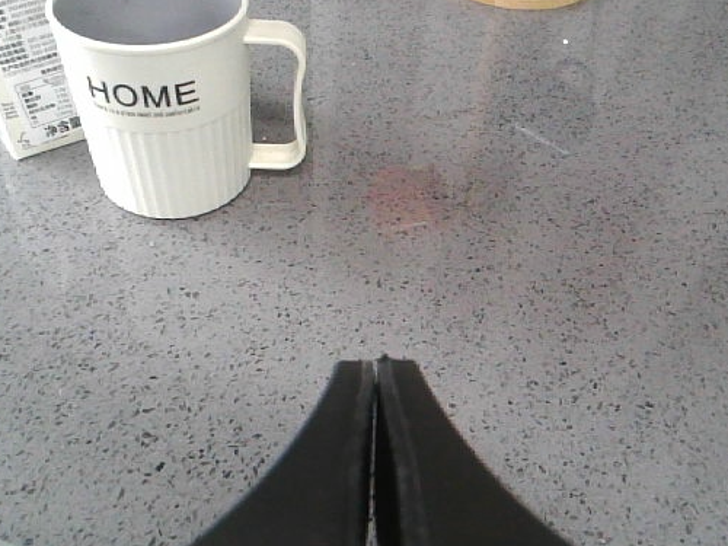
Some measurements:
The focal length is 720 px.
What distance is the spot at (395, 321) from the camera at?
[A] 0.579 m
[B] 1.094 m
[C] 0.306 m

C

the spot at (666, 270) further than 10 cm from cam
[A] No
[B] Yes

B

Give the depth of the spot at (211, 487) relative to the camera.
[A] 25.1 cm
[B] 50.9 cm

A

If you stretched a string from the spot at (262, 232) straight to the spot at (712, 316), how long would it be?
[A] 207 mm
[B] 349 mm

A

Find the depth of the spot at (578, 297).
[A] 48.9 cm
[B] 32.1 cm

B

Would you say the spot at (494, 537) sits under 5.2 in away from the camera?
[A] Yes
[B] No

A

